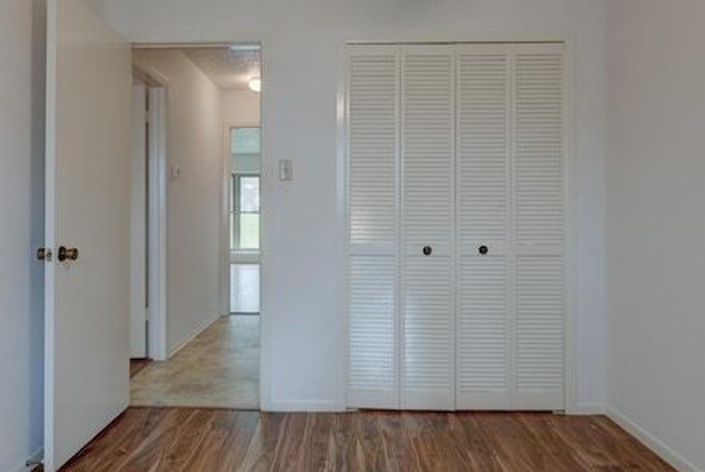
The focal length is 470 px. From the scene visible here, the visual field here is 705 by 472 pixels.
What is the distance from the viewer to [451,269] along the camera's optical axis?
104 inches

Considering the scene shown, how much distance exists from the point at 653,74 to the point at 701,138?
46 cm

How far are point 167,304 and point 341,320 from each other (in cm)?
160

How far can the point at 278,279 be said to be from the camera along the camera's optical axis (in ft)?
8.57

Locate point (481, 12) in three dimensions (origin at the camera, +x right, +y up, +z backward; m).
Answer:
(0.72, 1.26, -2.58)

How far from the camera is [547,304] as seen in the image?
2.67m

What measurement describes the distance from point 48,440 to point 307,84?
2.07 metres

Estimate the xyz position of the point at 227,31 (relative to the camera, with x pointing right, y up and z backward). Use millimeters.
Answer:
(-708, 1159, -2549)

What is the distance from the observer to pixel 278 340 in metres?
2.63

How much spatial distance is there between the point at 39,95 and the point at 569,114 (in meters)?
2.68

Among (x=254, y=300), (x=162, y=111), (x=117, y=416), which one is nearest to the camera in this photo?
(x=117, y=416)

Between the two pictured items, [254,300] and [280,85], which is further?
[254,300]

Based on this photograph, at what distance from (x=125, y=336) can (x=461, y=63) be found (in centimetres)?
242

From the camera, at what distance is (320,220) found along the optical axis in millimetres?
2612

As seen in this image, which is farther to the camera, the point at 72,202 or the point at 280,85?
the point at 280,85

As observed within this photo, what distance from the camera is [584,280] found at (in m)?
2.67

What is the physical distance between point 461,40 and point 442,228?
3.44ft

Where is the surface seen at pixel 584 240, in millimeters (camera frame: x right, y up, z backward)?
(1285, -21, -2660)

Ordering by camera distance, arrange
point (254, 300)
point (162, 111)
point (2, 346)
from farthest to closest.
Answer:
point (254, 300) > point (162, 111) > point (2, 346)

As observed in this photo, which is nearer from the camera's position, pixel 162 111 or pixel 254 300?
pixel 162 111

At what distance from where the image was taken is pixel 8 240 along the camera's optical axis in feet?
6.02

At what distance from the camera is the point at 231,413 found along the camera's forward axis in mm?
2612

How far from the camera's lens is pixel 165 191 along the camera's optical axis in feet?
11.4
